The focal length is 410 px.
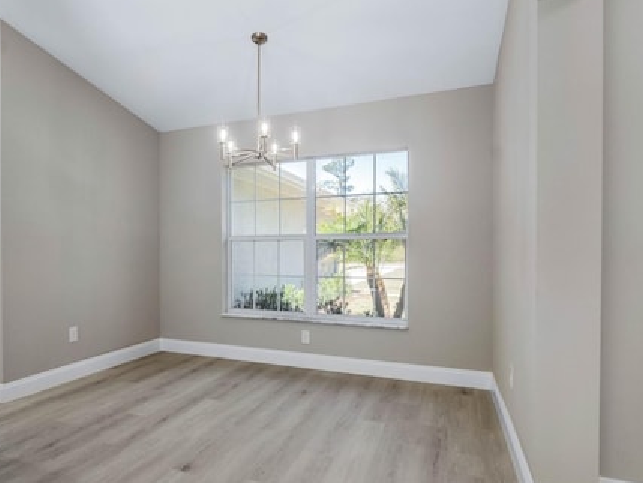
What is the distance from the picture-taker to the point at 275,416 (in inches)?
107

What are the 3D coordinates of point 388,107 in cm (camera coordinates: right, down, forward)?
(56, -119, 378)

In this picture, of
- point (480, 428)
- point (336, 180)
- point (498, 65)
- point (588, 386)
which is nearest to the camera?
point (588, 386)

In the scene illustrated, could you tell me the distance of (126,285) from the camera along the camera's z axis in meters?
3.90

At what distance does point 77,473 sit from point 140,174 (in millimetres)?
3047

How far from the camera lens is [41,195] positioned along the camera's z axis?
3.04 metres

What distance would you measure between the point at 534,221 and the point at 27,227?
3354mm

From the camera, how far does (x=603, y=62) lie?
6.04 feet

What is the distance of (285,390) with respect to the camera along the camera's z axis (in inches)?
127

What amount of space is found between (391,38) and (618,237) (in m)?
1.98

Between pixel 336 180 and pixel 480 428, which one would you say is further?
pixel 336 180

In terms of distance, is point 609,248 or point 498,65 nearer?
point 609,248

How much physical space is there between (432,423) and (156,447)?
1725mm

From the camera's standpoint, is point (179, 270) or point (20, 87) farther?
point (179, 270)

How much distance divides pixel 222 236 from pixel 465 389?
2.64m

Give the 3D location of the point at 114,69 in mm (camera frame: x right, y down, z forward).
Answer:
(-1820, -1503, 3399)

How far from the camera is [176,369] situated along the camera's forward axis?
11.9 feet

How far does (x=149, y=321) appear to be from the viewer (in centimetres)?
419

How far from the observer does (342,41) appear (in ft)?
10.1

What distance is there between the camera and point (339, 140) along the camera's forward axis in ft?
12.8

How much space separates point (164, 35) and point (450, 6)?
78.8 inches

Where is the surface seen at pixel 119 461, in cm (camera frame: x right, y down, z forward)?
(-107, 116, 198)

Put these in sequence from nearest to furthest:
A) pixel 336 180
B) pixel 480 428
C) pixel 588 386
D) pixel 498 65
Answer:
pixel 588 386
pixel 480 428
pixel 498 65
pixel 336 180
